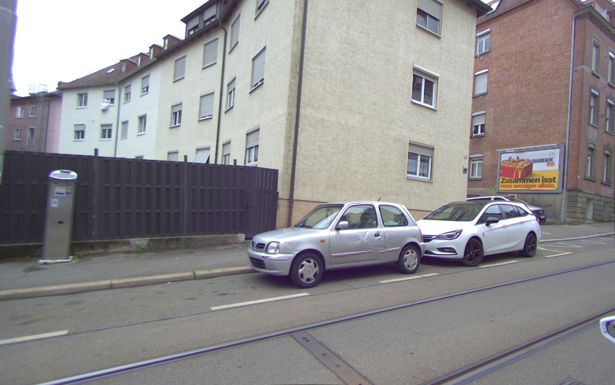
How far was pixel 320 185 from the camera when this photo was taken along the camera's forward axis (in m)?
9.86

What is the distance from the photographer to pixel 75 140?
91.7 feet

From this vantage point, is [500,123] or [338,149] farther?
[500,123]

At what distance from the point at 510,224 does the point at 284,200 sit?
19.7 ft

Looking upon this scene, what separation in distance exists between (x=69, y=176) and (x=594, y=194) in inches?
1077

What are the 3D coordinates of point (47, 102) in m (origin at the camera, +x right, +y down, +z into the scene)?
(-32.28, -10.85, 38.77)

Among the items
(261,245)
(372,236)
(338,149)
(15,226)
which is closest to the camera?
(261,245)

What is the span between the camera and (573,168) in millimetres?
19174

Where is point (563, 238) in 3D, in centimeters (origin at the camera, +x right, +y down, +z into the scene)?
(991, 164, 1233)

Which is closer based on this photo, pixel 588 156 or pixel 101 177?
pixel 101 177

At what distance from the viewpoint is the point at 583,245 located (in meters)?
10.0

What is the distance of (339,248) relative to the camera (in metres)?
5.45

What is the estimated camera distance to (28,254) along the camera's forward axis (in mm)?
6266

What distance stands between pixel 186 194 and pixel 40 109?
147ft

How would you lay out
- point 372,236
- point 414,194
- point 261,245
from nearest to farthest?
point 261,245 < point 372,236 < point 414,194

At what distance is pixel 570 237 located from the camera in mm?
12656

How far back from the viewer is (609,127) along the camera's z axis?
21.7 metres

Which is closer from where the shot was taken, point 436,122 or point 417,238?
point 417,238

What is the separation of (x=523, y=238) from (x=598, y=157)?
729 inches

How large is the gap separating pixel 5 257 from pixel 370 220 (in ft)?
23.2

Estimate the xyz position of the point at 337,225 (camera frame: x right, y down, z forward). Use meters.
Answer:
(0.48, 0.51, 5.55)

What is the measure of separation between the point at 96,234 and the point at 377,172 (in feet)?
27.3

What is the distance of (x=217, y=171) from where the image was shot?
27.3ft
